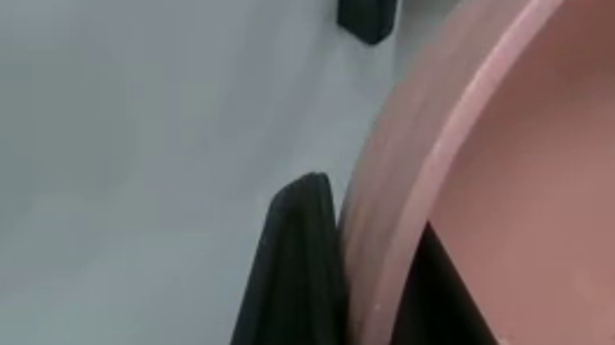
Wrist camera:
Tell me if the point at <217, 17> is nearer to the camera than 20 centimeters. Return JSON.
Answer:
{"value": false}
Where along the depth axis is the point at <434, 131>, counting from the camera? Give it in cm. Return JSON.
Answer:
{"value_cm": 9}
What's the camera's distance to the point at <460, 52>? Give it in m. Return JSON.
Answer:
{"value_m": 0.10}
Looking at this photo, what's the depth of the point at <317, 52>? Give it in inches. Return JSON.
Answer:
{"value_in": 13}
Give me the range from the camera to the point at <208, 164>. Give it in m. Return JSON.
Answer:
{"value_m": 0.31}
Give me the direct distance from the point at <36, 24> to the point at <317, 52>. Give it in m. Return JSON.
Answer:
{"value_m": 0.14}
